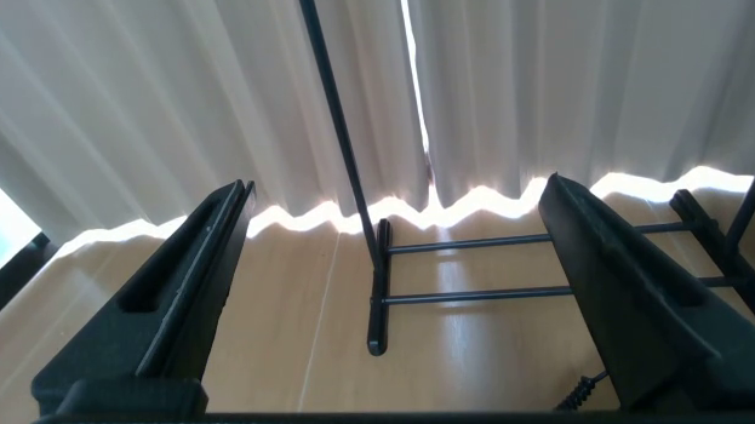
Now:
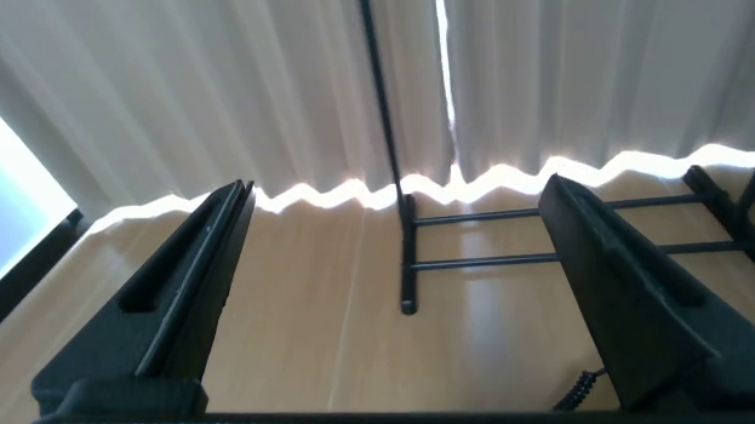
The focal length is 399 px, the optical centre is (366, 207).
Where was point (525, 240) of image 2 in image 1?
[504, 272]
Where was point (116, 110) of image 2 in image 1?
[76, 133]
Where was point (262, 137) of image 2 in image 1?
[229, 159]
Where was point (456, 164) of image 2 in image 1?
[433, 186]
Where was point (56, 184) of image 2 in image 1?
[18, 209]
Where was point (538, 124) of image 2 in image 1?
[518, 146]
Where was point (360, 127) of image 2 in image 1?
[330, 150]
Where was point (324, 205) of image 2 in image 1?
[298, 229]
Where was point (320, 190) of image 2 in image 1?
[293, 214]
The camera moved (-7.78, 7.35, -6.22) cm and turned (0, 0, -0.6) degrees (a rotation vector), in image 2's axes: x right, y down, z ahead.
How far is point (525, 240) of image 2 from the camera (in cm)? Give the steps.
Same point in image 1: (504, 272)
Lens distortion: small
Without the rotation = (504, 272) rotated by (0, 0, 0.6) degrees = (503, 273)
Shift in y = 273 - 240 = 33 px
Pixels from centre = 273 - 207 = 66 px
Depth = (focal length * move down - pixels from centre * move ahead) / shift = (399 * 7.35 - 66 * (-6.22)) / 33 = (2932.65 - (-410.52)) / 33 = 3343.17 / 33 = 101.3 cm
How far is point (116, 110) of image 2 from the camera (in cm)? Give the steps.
Same point in image 1: (76, 133)
Lens distortion: small
Without the rotation = (76, 133) rotated by (0, 0, 0.6) degrees = (77, 130)
Shift in x = 77 - 116 = -39 px
Pixels from centre = 77 - 366 = -289 px
Depth = (focal length * move right - pixels from centre * move ahead) / shift = (399 * (-7.78) - (-289) * (-6.22)) / (-39) = (-3104.22 - 1797.58) / (-39) = -4901.8 / (-39) = 125.7 cm
